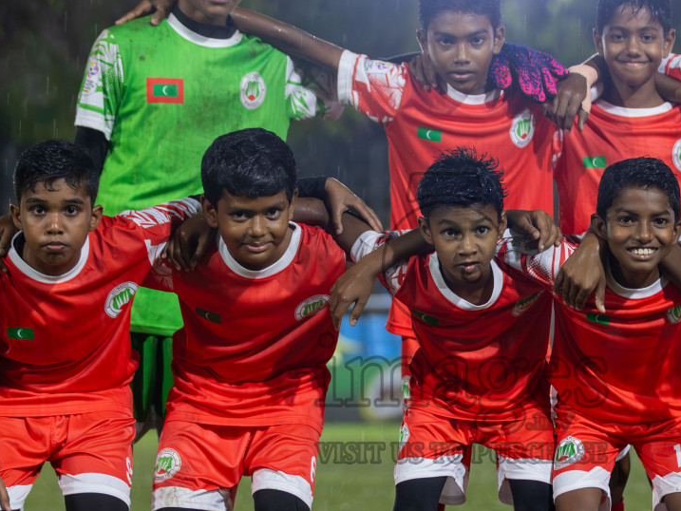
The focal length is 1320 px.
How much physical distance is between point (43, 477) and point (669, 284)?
9.58 metres

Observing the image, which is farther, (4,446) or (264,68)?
(264,68)

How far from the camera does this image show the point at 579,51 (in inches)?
828

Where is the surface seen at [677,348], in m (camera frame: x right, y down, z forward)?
(1.01, 0.28, 3.89)

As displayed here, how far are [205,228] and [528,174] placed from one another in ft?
3.80

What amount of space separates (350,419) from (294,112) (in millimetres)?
11697

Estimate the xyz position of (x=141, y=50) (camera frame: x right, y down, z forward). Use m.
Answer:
(-0.66, -0.69, 4.56)

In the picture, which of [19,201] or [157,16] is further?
[157,16]

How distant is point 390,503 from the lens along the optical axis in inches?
380

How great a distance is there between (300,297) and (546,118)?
110 centimetres

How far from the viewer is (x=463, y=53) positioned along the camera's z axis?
437 cm

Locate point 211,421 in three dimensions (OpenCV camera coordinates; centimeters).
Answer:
(-38, 50, 398)

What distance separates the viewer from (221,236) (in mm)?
4023

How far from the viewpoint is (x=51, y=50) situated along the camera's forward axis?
20.3 meters

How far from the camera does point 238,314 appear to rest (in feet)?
13.3

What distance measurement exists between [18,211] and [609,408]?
183 centimetres

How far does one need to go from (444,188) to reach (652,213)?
615 millimetres

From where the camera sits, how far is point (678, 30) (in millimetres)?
19628

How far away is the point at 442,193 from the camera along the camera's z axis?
3902 millimetres

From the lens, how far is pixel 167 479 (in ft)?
12.7
